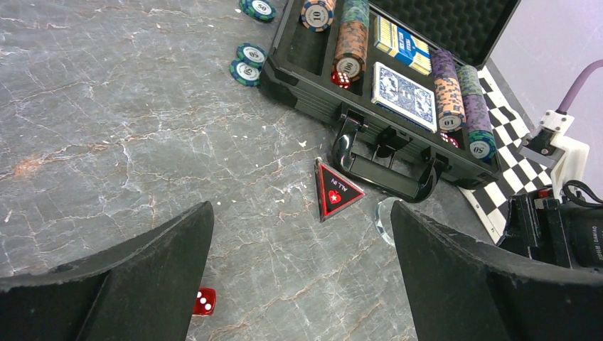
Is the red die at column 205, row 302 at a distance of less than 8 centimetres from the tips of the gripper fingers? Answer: no
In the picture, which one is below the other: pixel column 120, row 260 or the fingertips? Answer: pixel column 120, row 260
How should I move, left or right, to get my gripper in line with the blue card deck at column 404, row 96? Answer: right
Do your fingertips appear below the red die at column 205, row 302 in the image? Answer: no
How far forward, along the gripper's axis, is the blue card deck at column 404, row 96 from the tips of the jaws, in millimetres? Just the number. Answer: 219
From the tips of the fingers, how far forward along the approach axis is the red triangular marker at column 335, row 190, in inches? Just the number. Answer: 4.2
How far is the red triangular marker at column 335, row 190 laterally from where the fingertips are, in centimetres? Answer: right 3.3
